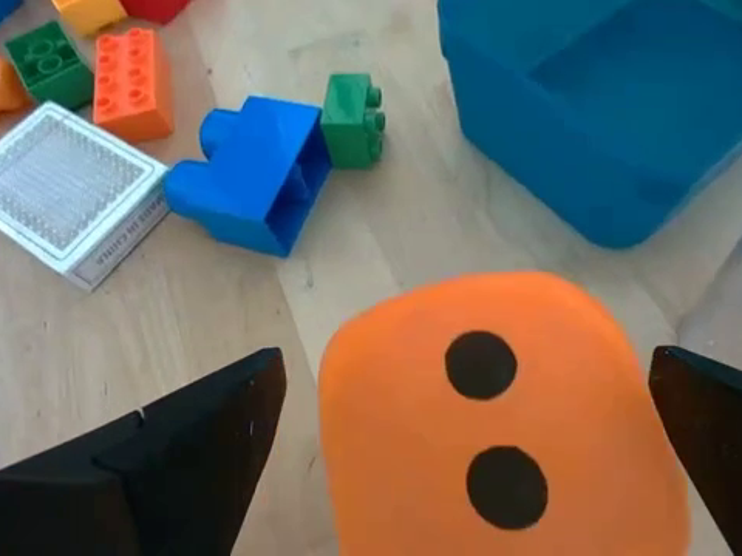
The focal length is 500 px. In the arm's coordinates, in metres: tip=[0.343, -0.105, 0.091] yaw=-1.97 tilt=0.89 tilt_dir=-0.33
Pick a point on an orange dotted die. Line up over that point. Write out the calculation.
Orange dotted die: pixel (500, 456)
Spot straight below the gripper: (467, 369)
Offset right in the image ≈ 0.006 m
Offset up in the image ≈ -0.018 m
Image right, in the arm's axes = (cos(yaw), sin(yaw)) = (cos(-1.97), sin(-1.97)) = (-0.389, -0.921)
Image up, in the arm's axes = (-sin(yaw), cos(yaw)) = (0.921, -0.389)
Move = offset right × image right + offset up × image up = 0.006 × (-0.389, -0.921) + (-0.018) × (0.921, -0.389) = (-0.019, 0.001) m
Goal = tip + move = (0.343, -0.105) + (-0.019, 0.001) = (0.324, -0.104) m
Length of the move = √((-0.019)² + 0.001²) = 0.019 m
Lined up already (within 0.02 m)? 0.019 < 0.02, so yes
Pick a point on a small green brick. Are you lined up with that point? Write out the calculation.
Small green brick: pixel (53, 70)
Spot straight below the gripper: (467, 369)
Offset right in the image ≈ -0.211 m
Offset up in the image ≈ 0.189 m
Image right, in the arm's axes = (cos(yaw), sin(yaw)) = (cos(-1.97), sin(-1.97)) = (-0.389, -0.921)
Image up, in the arm's axes = (-sin(yaw), cos(yaw)) = (0.921, -0.389)
Move = offset right × image right + offset up × image up = -0.211 × (-0.389, -0.921) + 0.189 × (0.921, -0.389) = (0.256, 0.121) m
Goal = tip + move = (0.343, -0.105) + (0.256, 0.121) = (0.599, 0.016) m
Length of the move = √(0.256² + 0.121²) = 0.283 m
Lined up (within 0.02 m)? 0.283 ≥ 0.02, so no
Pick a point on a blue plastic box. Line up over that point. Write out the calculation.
Blue plastic box: pixel (620, 91)
Spot straight below the gripper: (467, 369)
Offset right in the image ≈ 0.088 m
Offset up in the image ≈ 0.177 m
Image right, in the arm's axes = (cos(yaw), sin(yaw)) = (cos(-1.97), sin(-1.97)) = (-0.389, -0.921)
Image up, in the arm's axes = (-sin(yaw), cos(yaw)) = (0.921, -0.389)
Move = offset right × image right + offset up × image up = 0.088 × (-0.389, -0.921) + 0.177 × (0.921, -0.389) = (0.129, -0.150) m
Goal = tip + move = (0.343, -0.105) + (0.129, -0.150) = (0.472, -0.255) m
Length of the move = √(0.129² + (-0.150)²) = 0.198 m
Lined up already (within 0.02 m)? 0.198 ≥ 0.02, so no
